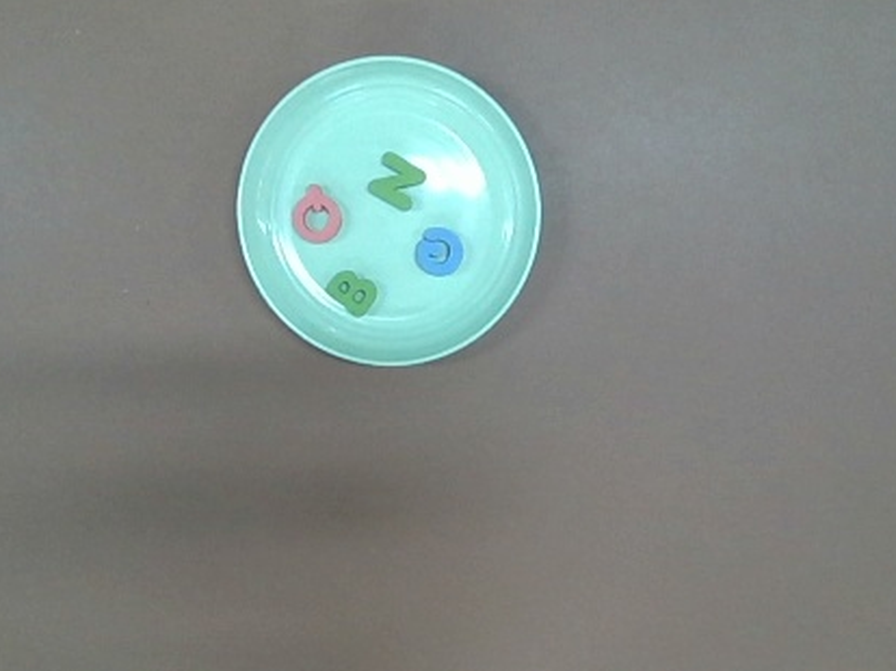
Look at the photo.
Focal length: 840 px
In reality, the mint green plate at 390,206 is 19.7 centimeters wide.
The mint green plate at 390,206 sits 56.6 centimeters from the camera.
